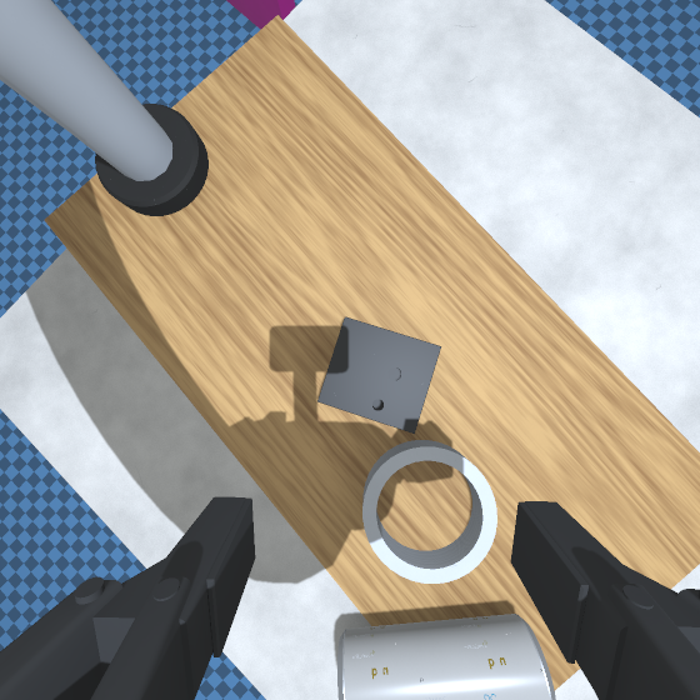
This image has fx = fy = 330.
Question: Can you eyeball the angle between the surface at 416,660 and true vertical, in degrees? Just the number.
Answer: 37

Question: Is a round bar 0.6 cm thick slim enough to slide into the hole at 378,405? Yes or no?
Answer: yes

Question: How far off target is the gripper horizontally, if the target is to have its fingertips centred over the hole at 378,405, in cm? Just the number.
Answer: 2.2

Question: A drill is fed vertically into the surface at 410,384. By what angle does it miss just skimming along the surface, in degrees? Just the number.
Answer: 90

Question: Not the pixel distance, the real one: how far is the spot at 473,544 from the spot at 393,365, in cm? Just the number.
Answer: 14.0

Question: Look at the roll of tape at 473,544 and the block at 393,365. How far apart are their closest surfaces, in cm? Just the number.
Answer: 0.9

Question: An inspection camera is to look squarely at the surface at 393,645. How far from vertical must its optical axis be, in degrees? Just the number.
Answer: 73

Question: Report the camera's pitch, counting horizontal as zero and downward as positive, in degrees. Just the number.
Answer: 85

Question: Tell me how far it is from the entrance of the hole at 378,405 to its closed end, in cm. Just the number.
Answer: 1.7

